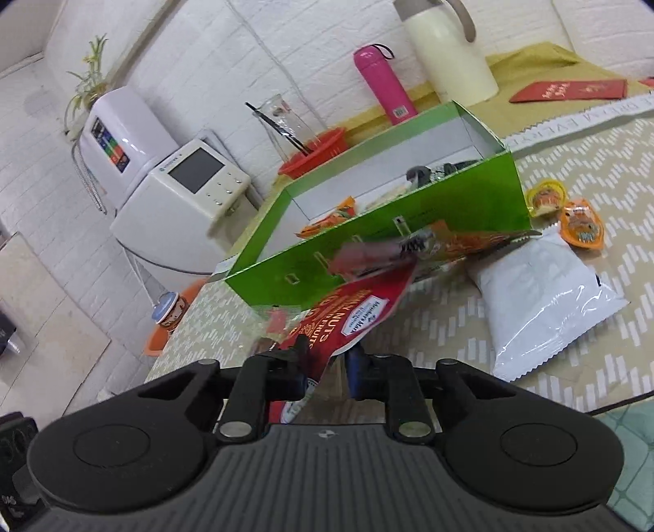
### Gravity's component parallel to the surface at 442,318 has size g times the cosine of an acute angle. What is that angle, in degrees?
90 degrees

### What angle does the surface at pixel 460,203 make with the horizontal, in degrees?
90 degrees

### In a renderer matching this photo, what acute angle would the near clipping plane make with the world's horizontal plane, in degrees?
63 degrees

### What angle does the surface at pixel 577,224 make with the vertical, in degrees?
85 degrees

